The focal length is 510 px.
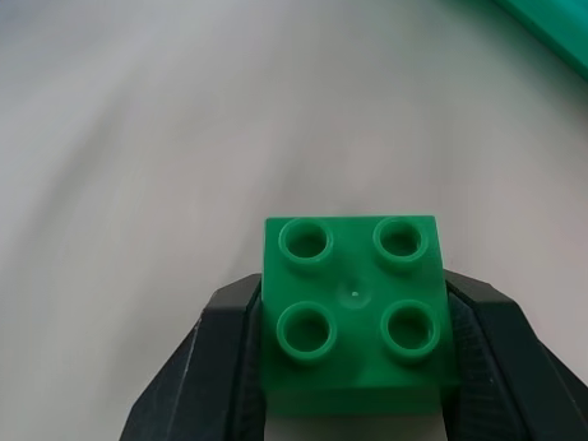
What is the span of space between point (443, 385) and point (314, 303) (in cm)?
2.3

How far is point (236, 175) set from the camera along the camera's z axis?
127mm

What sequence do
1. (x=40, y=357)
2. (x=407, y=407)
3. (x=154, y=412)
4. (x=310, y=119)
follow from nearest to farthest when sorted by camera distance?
(x=154, y=412) < (x=407, y=407) < (x=40, y=357) < (x=310, y=119)

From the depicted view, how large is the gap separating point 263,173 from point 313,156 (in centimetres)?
1.3

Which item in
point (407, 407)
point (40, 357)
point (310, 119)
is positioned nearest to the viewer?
point (407, 407)

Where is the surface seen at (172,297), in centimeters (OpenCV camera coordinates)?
(-2.6, 1.7, 11.1)

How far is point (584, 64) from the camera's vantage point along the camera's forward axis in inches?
4.56

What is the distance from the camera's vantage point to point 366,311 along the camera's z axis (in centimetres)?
7.9

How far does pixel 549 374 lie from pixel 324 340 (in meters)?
0.032

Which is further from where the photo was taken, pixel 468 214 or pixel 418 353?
pixel 468 214

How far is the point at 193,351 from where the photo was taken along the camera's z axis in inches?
2.66

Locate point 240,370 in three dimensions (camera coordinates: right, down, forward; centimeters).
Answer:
(-0.7, 1.9, 6.4)

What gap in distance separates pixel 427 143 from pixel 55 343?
98 millimetres

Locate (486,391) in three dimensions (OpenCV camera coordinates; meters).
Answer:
(0.025, 0.022, 0.063)

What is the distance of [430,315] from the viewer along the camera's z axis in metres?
0.075

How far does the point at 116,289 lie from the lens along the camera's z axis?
0.370 feet

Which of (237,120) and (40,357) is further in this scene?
(237,120)

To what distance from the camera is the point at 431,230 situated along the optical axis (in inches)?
3.35

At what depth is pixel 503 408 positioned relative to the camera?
5.8 cm

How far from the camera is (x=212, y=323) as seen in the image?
0.072m

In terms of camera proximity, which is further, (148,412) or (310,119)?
(310,119)

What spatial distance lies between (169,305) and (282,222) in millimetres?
37

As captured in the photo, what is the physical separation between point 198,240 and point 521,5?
0.097 meters
